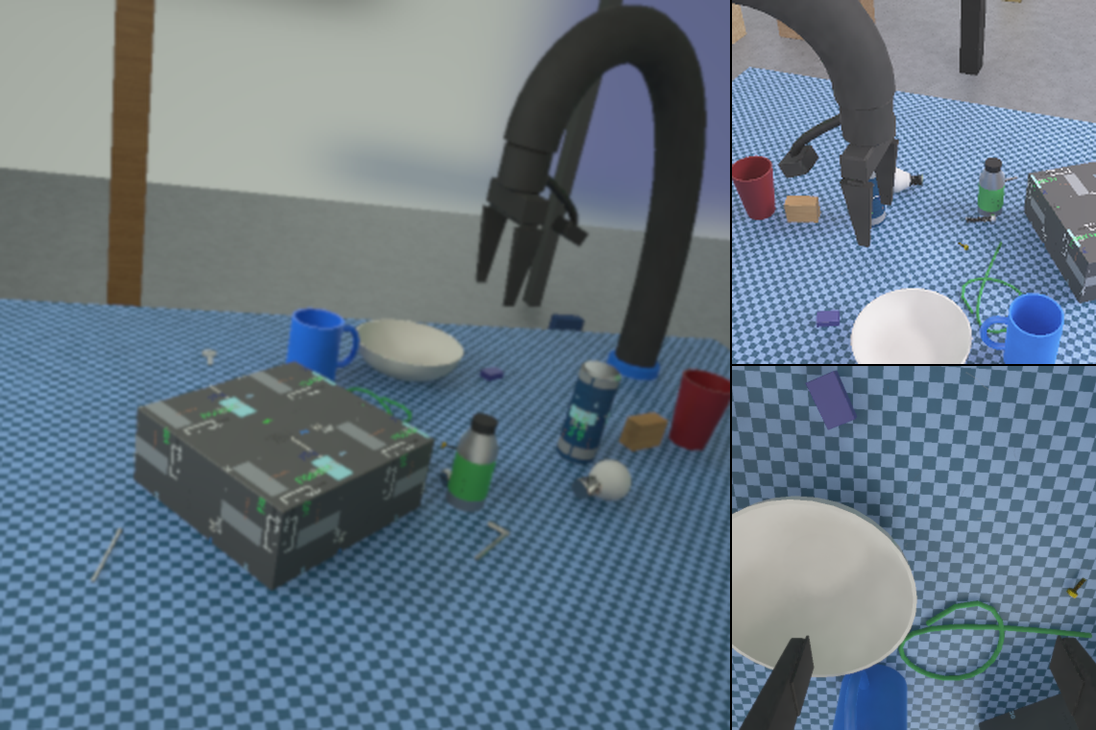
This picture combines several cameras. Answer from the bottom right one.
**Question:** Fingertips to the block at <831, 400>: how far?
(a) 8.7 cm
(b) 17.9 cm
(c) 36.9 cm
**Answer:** b

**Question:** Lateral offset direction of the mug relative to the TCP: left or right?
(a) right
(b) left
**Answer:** b

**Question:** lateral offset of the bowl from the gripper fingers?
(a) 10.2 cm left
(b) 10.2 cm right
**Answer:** a

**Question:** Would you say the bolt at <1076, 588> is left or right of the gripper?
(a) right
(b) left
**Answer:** a

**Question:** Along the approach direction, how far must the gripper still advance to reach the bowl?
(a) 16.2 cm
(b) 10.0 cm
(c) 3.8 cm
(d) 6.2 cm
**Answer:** a

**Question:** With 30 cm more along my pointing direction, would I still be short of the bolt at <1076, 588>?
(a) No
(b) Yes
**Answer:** a

